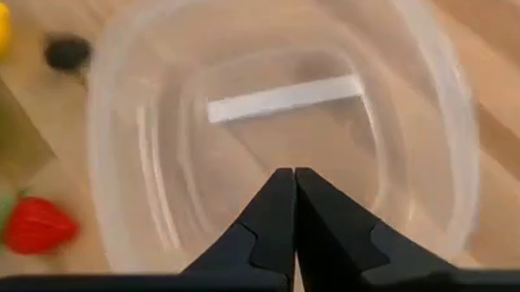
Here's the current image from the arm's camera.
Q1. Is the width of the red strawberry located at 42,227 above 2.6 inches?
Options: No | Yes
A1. No

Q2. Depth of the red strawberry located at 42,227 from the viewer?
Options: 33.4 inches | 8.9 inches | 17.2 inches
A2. 8.9 inches

